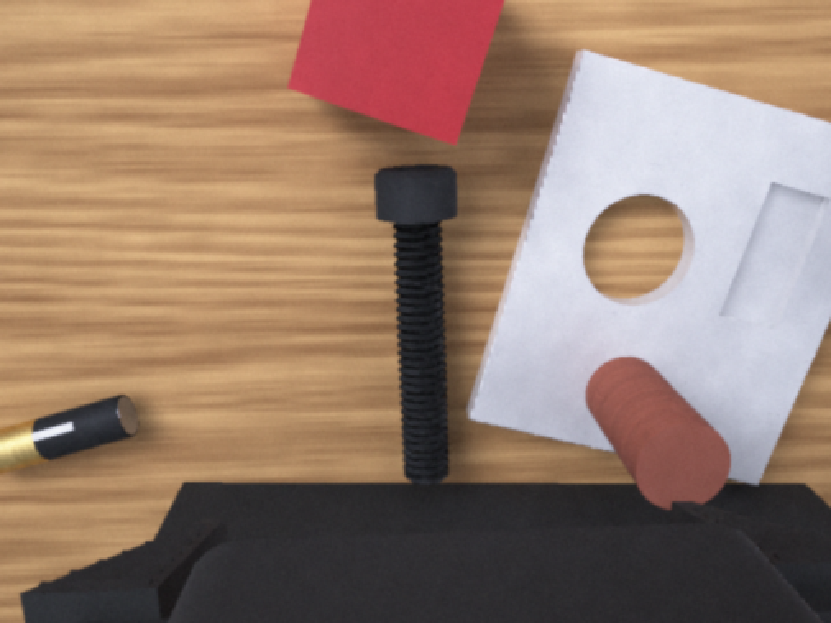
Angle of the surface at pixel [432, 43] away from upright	90 deg
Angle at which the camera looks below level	73 deg
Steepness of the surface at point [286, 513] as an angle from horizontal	90 deg
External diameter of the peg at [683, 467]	3.3 centimetres
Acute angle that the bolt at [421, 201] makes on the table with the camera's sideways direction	88 deg
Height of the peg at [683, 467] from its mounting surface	6.5 centimetres
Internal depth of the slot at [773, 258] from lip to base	0.5 centimetres
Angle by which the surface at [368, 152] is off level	0 deg
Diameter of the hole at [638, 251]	4.5 centimetres
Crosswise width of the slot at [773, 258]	2.6 centimetres
